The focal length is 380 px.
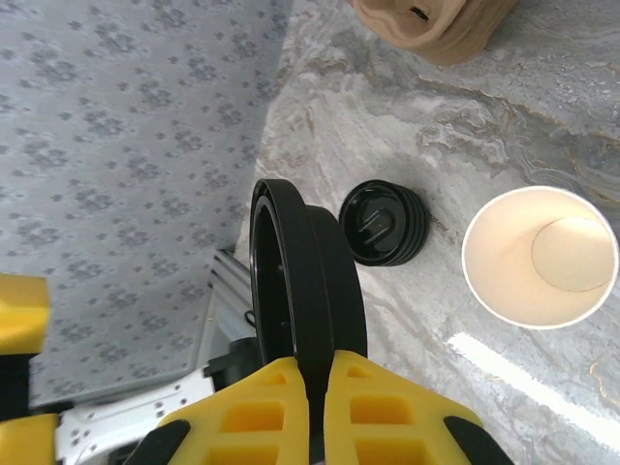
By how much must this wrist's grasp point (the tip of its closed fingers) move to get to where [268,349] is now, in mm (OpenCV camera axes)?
(-23, 23, 98)

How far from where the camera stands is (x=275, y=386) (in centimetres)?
7.6

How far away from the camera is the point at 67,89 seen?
0.501 m

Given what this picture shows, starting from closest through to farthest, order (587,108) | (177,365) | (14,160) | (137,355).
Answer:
(587,108)
(14,160)
(137,355)
(177,365)

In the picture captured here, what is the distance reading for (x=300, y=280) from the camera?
0.308 feet

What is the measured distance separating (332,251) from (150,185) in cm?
57.5

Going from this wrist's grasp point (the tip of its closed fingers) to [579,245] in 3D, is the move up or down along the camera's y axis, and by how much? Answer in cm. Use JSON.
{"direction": "up", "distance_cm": 2.5}

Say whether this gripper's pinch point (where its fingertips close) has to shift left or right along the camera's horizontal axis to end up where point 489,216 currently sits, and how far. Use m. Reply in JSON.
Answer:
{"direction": "right", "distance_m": 0.123}

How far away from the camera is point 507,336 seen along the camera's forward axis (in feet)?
1.132

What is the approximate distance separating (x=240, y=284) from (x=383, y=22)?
481 mm

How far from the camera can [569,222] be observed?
0.308 meters

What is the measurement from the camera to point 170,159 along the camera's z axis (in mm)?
623

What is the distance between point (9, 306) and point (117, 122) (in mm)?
493

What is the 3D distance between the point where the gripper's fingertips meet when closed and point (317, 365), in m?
0.010

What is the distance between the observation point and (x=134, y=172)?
0.594 meters

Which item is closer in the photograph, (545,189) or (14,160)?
(545,189)

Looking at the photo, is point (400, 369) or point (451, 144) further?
point (400, 369)

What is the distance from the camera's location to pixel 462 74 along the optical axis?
1.256 ft

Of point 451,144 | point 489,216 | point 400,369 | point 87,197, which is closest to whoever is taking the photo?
point 489,216

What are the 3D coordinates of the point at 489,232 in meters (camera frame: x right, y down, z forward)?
(0.130, 0.000, 0.274)

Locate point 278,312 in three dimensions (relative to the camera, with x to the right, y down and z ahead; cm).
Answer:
(-1.7, 4.1, 19.5)

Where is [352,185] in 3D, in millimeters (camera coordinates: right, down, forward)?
(52, -61, 488)

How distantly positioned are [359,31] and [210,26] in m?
0.252

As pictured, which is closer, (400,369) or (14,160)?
(400,369)

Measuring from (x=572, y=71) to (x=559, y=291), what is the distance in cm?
18.4

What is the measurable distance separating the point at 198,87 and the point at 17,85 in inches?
9.35

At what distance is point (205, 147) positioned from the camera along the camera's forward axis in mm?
655
